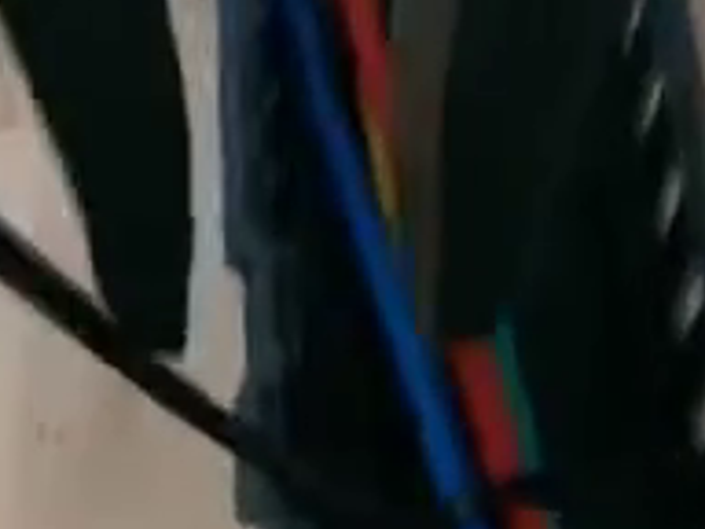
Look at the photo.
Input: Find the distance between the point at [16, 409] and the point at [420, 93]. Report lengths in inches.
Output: 4.2 inches
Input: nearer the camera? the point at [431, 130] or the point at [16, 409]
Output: the point at [431, 130]
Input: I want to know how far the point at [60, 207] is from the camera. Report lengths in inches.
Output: 7.2 inches
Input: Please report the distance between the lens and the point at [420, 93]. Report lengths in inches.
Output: 3.2 inches
